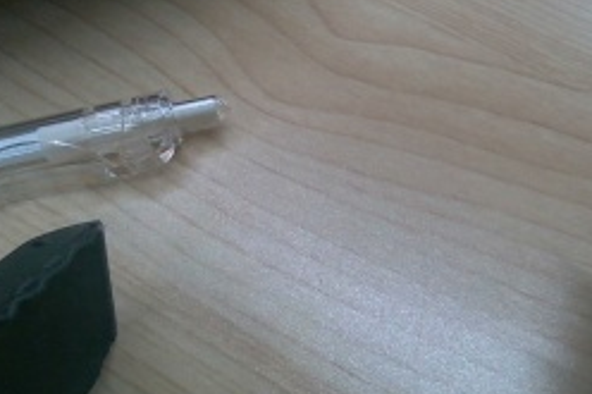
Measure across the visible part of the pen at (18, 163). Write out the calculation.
Real span ~ 1.5 cm
Edges: (11, 126), (25, 194)
Span in the image = sqrt((25 - 11)**2 + (194 - 126)**2) = 69 px
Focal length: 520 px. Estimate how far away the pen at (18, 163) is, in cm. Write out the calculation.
Depth = focal length * real span / span in the image = 520 * 1.5 / 69 = 11.3 cm
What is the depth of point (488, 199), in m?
0.109
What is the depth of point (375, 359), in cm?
9.4
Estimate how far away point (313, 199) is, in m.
0.109
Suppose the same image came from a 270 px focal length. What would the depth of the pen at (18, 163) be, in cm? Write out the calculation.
Depth = focal length * real span / span in the image = 270 * 1.5 / 69 = 5.9 cm
